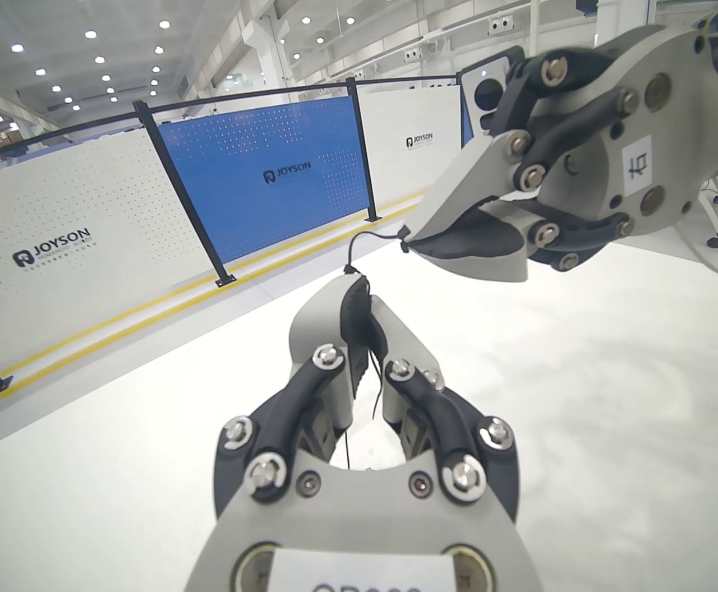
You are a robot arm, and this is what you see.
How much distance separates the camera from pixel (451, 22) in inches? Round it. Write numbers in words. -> One hundred sixty-five inches.
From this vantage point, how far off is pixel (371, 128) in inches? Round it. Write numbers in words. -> Eighty-nine inches.
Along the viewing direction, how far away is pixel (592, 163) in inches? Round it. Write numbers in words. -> Four inches.
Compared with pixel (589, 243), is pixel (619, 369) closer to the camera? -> No.
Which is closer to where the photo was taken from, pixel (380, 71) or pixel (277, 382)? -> Pixel (277, 382).
